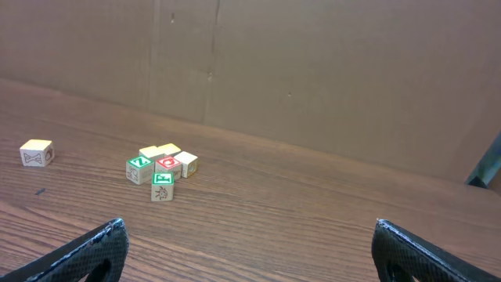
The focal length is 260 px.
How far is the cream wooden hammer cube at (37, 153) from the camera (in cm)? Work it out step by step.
Real size ≈ 4.1 cm
Endpoints: (37, 139), (37, 166)
Size in pixels = 166 − 139 = 27 px
Depth = focal length × real size ÷ size in pixels = 260 × 4.1 ÷ 27 = 39.5 cm
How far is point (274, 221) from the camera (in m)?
0.377
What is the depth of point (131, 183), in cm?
39.1
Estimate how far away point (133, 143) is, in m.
0.498
